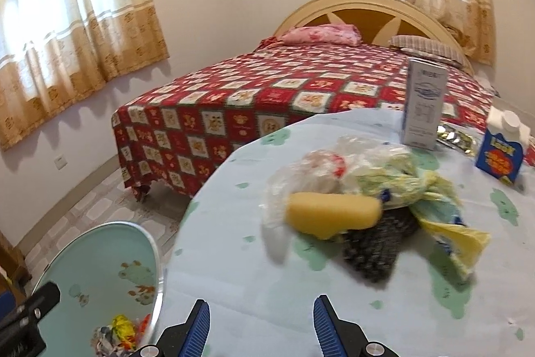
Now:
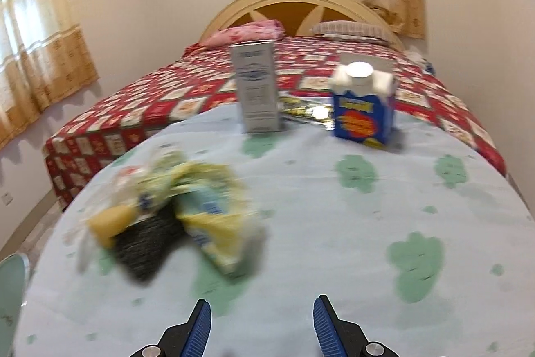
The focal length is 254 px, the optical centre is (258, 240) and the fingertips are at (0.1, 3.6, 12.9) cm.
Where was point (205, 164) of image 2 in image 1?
[439, 176]
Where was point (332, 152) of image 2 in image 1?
[484, 183]
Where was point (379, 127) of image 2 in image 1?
[514, 169]
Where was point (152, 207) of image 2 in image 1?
[391, 205]
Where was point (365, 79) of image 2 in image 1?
[515, 128]
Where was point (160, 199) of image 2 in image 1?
[405, 199]
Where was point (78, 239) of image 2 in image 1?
[256, 220]
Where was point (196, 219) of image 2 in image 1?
[451, 229]
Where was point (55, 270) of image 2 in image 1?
[227, 256]
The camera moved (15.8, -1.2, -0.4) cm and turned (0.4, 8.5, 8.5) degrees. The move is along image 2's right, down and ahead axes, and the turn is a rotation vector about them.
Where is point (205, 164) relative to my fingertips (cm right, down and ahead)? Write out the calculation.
Match in image 1: (439, 176)
Lens distortion: too large to triangulate
Estimated depth ≈ 19.0 cm
Right of the camera ≈ -4.2 cm
Down from the camera ≈ -5.9 cm
Offset = (right, down, depth) - fingertips = (-4.2, -5.9, 19.0) - (0.1, 3.6, 12.9) = (-4.3, -9.5, 6.1) cm
If I closed now, would that point be between the fingertips? no
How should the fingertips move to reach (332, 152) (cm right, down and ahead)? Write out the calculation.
Match in image 1: (484, 183)
Lens distortion: too large to triangulate
Estimated depth ≈ 27.0 cm
Right of the camera ≈ 8.5 cm
Down from the camera ≈ -10.0 cm
Offset = (right, down, depth) - fingertips = (8.5, -10.0, 27.0) - (0.1, 3.6, 12.9) = (8.4, -13.6, 14.1) cm
If I closed now, would that point be between the fingertips? no
